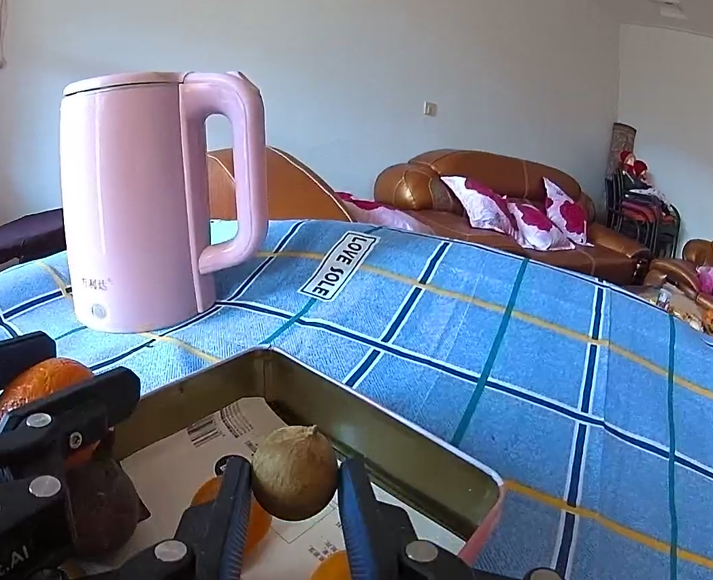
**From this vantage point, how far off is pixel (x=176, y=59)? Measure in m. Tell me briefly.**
Somewhere near 1.79m.

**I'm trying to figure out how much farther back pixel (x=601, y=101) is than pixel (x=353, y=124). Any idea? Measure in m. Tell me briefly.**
Pixel (x=601, y=101) sits 0.92m further back.

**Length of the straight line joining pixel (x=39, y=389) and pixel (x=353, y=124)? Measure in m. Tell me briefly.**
Roughly 2.50m.

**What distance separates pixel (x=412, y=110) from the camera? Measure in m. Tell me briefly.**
Around 2.52m.

